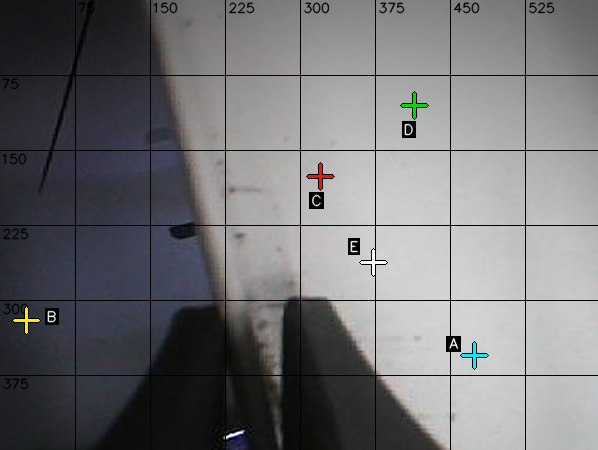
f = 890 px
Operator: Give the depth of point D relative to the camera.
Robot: 5.5 inches
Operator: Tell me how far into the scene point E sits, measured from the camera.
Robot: 5.4 inches
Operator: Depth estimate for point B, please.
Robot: 38.0 inches
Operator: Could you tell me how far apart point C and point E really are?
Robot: 0.6 inches
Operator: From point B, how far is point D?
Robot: 35.1 inches
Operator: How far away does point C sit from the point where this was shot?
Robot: 5.3 inches
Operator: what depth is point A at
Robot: 5.7 inches
